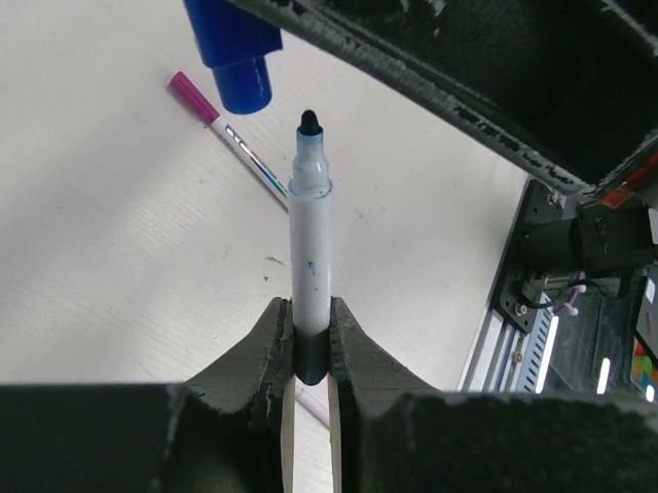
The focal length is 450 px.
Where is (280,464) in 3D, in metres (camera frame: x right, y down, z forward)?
(-0.009, 0.041, 0.084)

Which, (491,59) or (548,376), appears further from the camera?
(548,376)

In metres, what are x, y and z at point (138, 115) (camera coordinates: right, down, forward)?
(-0.131, -0.090, 0.302)

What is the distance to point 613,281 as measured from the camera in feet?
1.554

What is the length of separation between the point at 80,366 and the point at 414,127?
0.365 m

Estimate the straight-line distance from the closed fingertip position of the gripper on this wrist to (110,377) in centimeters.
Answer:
18.6

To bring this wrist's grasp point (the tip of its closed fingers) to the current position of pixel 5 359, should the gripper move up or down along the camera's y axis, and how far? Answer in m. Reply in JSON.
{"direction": "down", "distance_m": 0.043}

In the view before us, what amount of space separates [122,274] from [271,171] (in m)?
0.138

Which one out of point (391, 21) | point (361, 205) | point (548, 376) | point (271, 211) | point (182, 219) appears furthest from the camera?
point (548, 376)

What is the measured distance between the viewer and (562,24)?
0.225 ft

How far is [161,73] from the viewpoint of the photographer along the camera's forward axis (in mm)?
316

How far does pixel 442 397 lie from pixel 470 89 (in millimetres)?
55

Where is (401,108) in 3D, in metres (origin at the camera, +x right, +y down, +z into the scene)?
(0.073, -0.140, 0.454)

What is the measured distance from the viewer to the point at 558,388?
0.545 metres

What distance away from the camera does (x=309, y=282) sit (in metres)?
0.106

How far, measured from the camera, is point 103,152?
28.5cm

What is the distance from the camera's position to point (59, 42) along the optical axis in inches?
10.98

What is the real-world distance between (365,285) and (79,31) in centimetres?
28.4

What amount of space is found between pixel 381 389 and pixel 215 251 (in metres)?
0.262

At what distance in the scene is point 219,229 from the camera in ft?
1.062

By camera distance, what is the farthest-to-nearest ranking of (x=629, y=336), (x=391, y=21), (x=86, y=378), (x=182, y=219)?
(x=629, y=336) > (x=182, y=219) > (x=86, y=378) > (x=391, y=21)

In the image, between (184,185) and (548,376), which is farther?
(548,376)

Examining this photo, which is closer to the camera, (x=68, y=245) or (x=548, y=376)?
(x=68, y=245)

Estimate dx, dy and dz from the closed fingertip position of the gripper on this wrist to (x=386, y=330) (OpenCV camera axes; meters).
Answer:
(0.056, 0.055, 0.252)

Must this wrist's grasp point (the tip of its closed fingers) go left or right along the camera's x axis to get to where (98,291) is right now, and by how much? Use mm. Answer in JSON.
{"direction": "left", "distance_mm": 138}

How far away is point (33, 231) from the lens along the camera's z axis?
256mm

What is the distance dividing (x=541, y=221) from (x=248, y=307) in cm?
40.0
